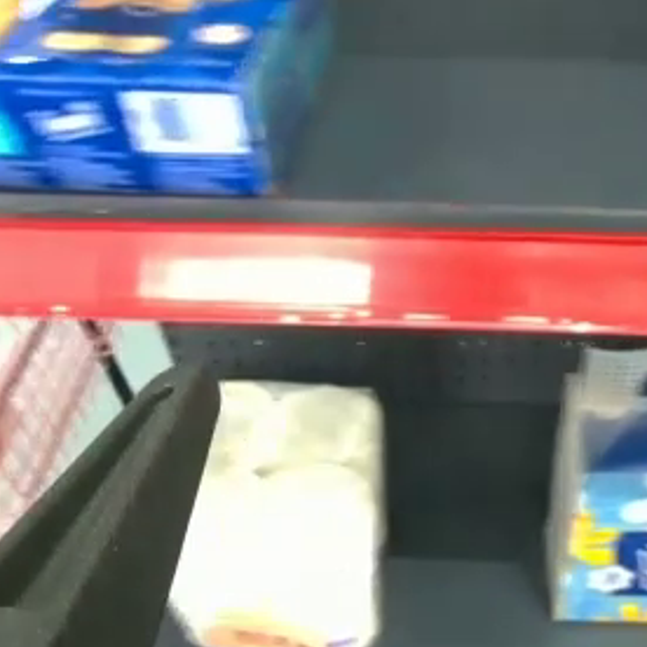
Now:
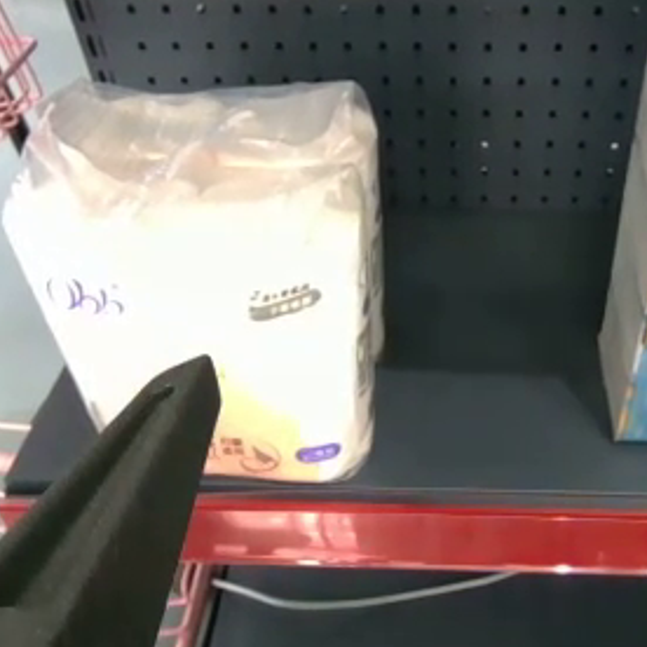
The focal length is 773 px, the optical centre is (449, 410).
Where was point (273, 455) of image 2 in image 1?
[309, 645]
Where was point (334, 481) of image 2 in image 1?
out of view
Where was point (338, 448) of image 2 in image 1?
[356, 640]
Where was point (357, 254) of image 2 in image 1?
[370, 532]
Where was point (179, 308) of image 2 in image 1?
[251, 570]
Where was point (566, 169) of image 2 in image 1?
[525, 377]
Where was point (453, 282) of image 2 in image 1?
[437, 475]
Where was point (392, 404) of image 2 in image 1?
[392, 588]
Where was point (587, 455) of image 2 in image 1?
[533, 632]
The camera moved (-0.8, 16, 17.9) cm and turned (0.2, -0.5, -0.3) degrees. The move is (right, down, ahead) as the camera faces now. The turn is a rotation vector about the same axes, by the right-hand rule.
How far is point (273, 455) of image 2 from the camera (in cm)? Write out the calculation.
Same point in image 1: (309, 645)
Lens distortion: small
Without the rotation = (309, 645) rotated by (-0.2, 0.5, 0.3) degrees = (315, 647)
Shift in y = 647 − 455 = 192 px
Pixels from centre = 647 − 410 = 237 px
Depth = (focal length × move down − pixels from centre × move ahead) ÷ shift = (773 × 16 − 237 × 17.9) ÷ 192 = (12368 − 4242.3) ÷ 192 = 8125.7 ÷ 192 = 42.3 cm
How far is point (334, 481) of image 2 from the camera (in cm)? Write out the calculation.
Same point in image 1: out of view, so can't triangulate
Depth ≈ 44.5 cm
